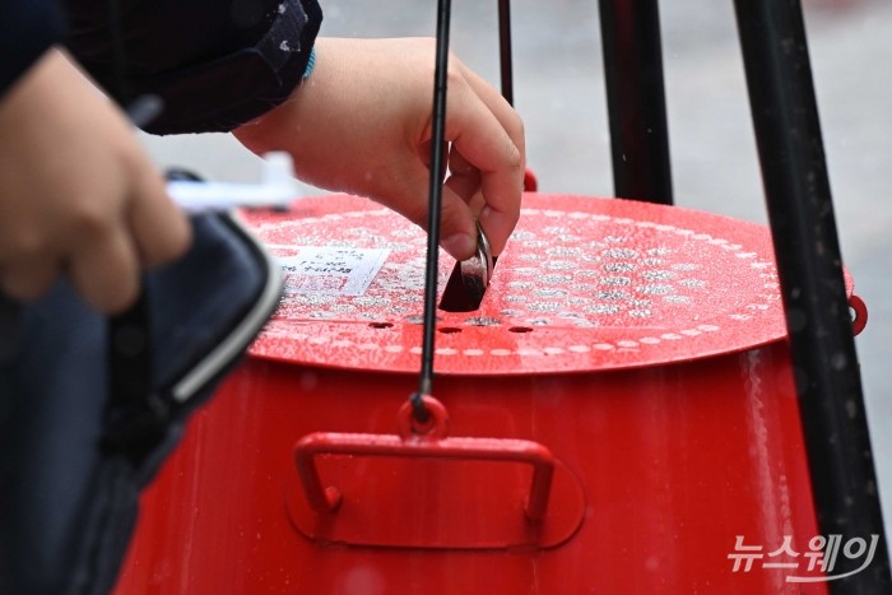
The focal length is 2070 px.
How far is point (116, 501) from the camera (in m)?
0.751
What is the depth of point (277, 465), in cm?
97.0
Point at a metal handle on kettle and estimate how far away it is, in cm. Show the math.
Pixel: (422, 450)
Edges: (294, 452), (554, 460)
Size in pixels = sqrt((554 - 294)**2 + (460 - 452)**2) = 260 px
Real size ~ 11.3 cm
Depth = focal length * real size / size in pixels = 2070 * 11.3 / 260 = 90.0 cm
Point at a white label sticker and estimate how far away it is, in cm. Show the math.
Pixel: (331, 270)
Edges: (286, 274), (382, 265)
Size in pixels = sqrt((382 - 286)**2 + (274 - 265)**2) = 96 px
Real size ~ 5.3 cm
Depth = focal length * real size / size in pixels = 2070 * 5.3 / 96 = 114.3 cm
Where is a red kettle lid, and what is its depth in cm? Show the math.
Pixel: (533, 291)
Edges: (288, 291), (849, 286)
Size in pixels = sqrt((849 - 288)**2 + (291 - 286)**2) = 561 px
Real size ~ 29.7 cm
Depth = focal length * real size / size in pixels = 2070 * 29.7 / 561 = 109.6 cm
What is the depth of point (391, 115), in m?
1.075
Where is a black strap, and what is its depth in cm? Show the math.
Pixel: (133, 385)
Edges: (136, 460), (143, 286)
Size in pixels = sqrt((143 - 136)**2 + (460 - 286)**2) = 174 px
Real size ~ 6.3 cm
Depth = focal length * real size / size in pixels = 2070 * 6.3 / 174 = 74.9 cm
